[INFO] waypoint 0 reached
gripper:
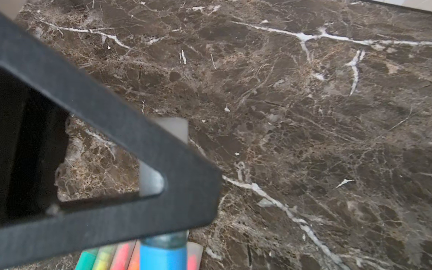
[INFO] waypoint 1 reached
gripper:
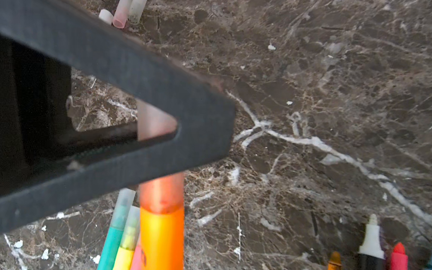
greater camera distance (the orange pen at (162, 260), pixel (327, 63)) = pixel (327, 63)
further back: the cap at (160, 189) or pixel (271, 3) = pixel (271, 3)
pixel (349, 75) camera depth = 9.6 inches
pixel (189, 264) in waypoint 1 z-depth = 8.1 inches
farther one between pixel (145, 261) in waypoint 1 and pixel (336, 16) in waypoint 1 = pixel (336, 16) in waypoint 1
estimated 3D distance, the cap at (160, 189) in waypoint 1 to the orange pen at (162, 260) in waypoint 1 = 0.9 inches
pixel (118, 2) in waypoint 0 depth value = 16.6 inches
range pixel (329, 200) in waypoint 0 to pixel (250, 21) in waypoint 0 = 10.0 inches
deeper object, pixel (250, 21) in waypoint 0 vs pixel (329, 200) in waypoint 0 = pixel (250, 21) in waypoint 0
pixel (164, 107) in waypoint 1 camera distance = 2.5 inches
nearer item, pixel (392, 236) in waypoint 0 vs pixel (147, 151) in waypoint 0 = pixel (147, 151) in waypoint 0
